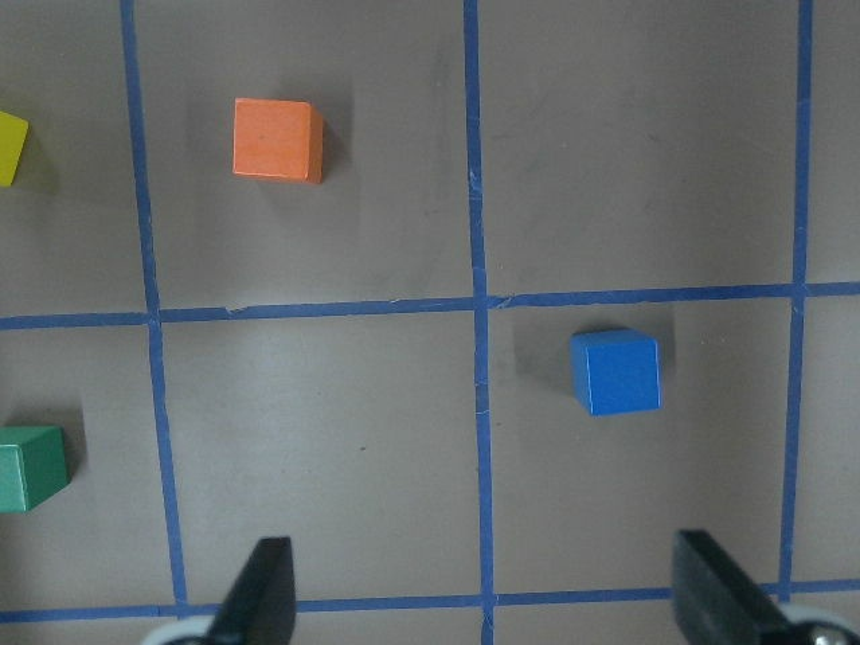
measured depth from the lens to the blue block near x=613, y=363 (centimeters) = 42
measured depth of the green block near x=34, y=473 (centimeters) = 44
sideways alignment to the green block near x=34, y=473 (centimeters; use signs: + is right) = -30
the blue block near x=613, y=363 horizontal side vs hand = right
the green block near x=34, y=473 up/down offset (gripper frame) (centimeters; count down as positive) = 8
